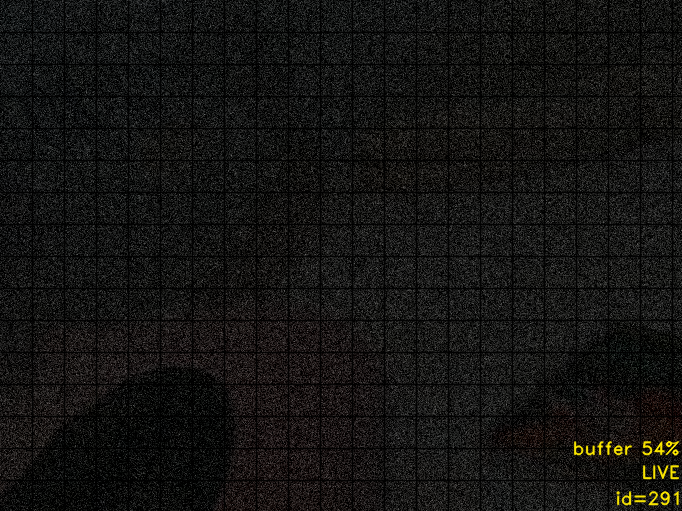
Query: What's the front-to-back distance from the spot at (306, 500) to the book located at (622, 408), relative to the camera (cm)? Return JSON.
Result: {"estimate_cm": 18.4}
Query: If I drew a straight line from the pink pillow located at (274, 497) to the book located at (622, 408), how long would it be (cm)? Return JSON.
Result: {"estimate_cm": 30.6}
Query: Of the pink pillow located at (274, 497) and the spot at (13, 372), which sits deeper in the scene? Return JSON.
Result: {"estimate": "spot at (13, 372)"}
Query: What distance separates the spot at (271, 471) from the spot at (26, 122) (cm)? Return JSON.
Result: {"estimate_cm": 42.9}
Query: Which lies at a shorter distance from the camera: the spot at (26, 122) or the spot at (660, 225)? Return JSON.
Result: {"estimate": "spot at (26, 122)"}
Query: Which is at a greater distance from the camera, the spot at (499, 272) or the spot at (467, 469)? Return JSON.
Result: {"estimate": "spot at (499, 272)"}
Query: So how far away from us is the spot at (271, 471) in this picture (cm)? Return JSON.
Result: {"estimate_cm": 35.6}
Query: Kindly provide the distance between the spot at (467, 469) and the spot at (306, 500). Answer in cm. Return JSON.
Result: {"estimate_cm": 20.1}
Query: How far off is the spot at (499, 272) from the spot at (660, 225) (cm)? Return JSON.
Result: {"estimate_cm": 21.1}
